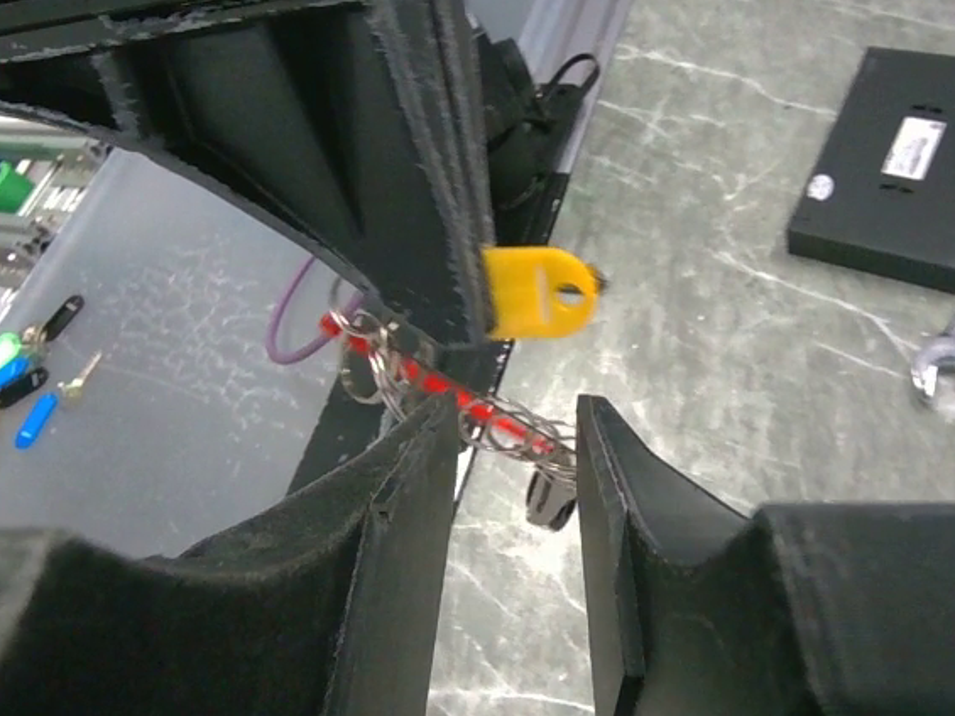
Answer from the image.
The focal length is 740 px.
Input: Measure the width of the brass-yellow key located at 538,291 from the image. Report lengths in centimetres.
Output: Maybe 2.5 centimetres.
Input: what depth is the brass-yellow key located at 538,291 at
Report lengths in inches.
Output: The brass-yellow key located at 538,291 sits about 6.6 inches away.
